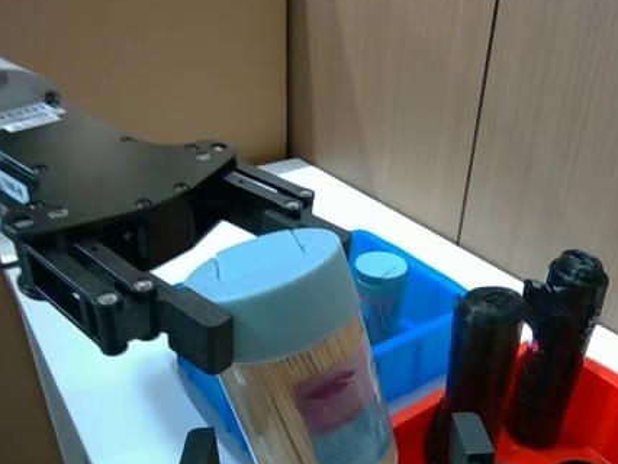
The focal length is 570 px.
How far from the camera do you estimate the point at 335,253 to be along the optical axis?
160 millimetres

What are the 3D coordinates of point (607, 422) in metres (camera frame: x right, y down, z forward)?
(0.225, 0.144, 0.417)

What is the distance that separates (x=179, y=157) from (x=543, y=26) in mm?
488

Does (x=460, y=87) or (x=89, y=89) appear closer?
(x=460, y=87)

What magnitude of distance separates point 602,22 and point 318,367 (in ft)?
1.659

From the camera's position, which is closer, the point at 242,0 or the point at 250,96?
the point at 242,0

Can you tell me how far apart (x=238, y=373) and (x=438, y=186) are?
24.46 inches

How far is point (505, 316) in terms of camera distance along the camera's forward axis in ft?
1.062

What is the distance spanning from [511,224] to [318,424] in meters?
0.555

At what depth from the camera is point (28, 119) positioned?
228 mm

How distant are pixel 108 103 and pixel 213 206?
0.661 meters

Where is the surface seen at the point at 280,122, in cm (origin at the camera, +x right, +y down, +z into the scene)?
(-4.8, -18.6, 98.6)

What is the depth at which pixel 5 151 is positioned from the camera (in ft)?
0.673

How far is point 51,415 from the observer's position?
36.62 inches

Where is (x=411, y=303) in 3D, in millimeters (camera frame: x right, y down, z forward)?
(100, 71, 554)

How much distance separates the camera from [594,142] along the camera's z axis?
55.4 centimetres

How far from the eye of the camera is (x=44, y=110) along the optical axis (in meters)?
0.236

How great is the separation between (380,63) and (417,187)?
17.5cm

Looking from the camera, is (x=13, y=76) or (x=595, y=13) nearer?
(x=13, y=76)

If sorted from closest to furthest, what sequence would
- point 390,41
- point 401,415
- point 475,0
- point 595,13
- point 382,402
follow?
point 382,402 → point 401,415 → point 595,13 → point 475,0 → point 390,41

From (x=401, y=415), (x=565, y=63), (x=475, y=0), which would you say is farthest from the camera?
(x=475, y=0)

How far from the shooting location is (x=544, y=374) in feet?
1.339

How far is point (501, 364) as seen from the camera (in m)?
0.335
